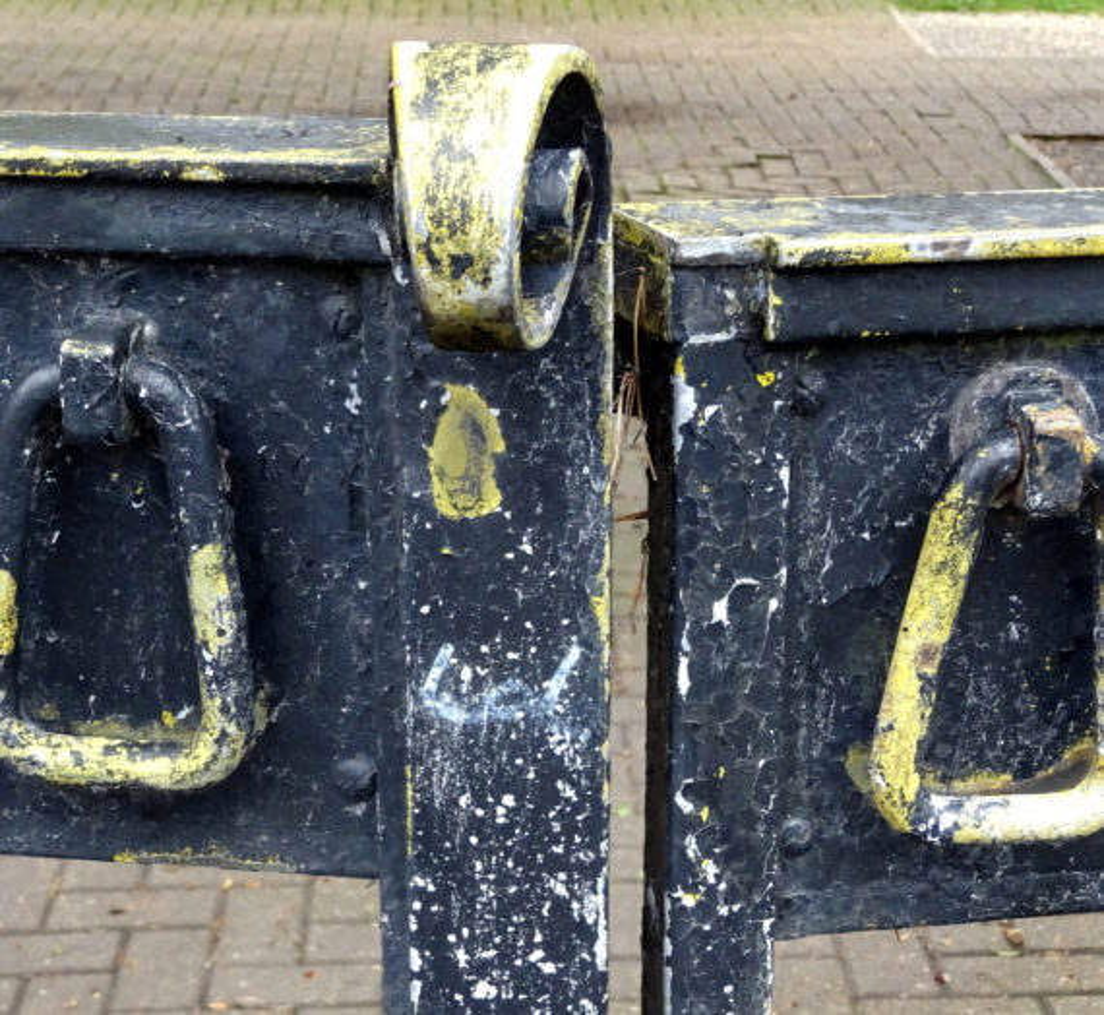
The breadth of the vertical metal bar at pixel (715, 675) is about five centimetres.
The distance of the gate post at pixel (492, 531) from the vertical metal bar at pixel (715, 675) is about twelve centimetres.
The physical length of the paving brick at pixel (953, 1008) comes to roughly eighteen centimetres.
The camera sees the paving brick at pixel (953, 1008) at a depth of two hundred twelve centimetres.
